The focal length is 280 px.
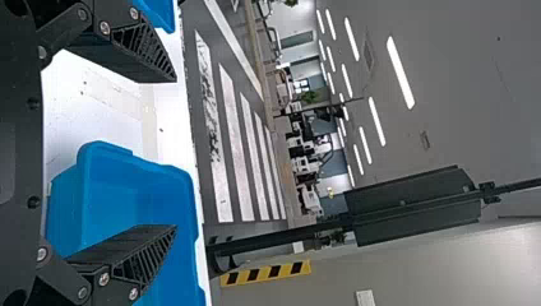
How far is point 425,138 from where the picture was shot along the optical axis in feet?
13.96

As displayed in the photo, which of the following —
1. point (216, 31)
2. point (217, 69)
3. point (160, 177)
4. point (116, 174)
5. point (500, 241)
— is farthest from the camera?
point (216, 31)

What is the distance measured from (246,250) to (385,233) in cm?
85.8

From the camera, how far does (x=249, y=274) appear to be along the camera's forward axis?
2369 mm

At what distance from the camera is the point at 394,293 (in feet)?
6.92

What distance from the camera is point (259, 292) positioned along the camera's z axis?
2.31 m

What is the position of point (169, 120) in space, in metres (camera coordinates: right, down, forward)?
(-0.243, -0.072, 0.636)

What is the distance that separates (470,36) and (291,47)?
234.57 inches

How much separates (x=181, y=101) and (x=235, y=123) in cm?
337.8

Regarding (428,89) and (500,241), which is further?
(428,89)

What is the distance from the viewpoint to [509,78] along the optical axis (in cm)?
227.8

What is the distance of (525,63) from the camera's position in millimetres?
2099

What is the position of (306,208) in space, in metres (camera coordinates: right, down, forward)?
(1.086, 1.926, 9.396)

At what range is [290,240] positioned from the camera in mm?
1683

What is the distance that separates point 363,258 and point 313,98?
20.476 feet

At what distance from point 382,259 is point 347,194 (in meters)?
0.84

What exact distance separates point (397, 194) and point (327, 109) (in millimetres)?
5937

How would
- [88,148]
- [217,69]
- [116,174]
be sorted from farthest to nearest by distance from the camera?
[217,69] → [116,174] → [88,148]

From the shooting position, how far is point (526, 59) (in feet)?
6.80

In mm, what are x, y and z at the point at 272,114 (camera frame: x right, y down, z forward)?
(-64, -1007, 7432)

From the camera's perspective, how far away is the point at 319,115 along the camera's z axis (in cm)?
736.9

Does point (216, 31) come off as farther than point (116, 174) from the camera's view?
Yes

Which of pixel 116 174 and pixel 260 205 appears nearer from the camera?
pixel 116 174
